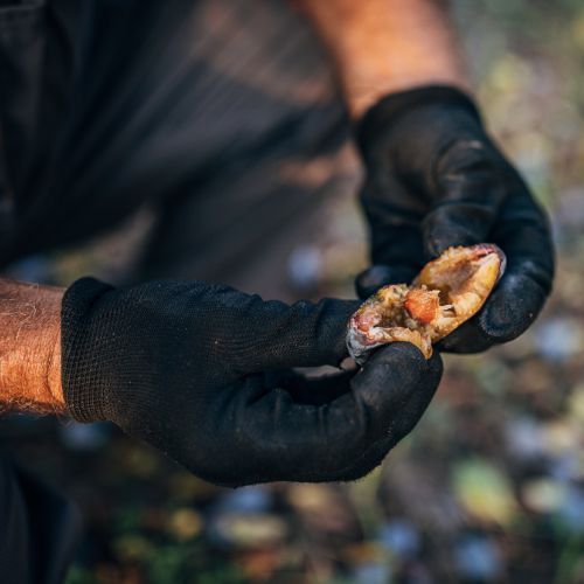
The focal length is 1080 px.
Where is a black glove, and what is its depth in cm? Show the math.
Position in the image: (237, 381)
Opposite edges: (65, 342), (416, 419)
Apparent span = sqrt((416 - 65)^2 + (419 - 342)^2) = 359 px
Real span ≈ 16.6 cm
Depth = focal length * real span / apparent span = 1080 * 16.6 / 359 = 49.9 cm
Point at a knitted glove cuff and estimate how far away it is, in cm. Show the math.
Position in the image: (83, 352)
Opposite edges: (82, 278), (84, 421)
Apparent span = sqrt((84 - 82)^2 + (421 - 278)^2) = 143 px
Real span ≈ 6.7 cm
Depth = focal length * real span / apparent span = 1080 * 6.7 / 143 = 50.6 cm
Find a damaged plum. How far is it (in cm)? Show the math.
Position in the image: (428, 301)
Opposite edges: (348, 348), (503, 257)
Apparent span = sqrt((503 - 348)^2 + (348 - 257)^2) = 180 px
Real span ≈ 8.8 cm
Depth = focal length * real span / apparent span = 1080 * 8.8 / 180 = 52.8 cm
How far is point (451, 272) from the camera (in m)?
0.541
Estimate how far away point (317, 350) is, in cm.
50.1
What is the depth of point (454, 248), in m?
0.548
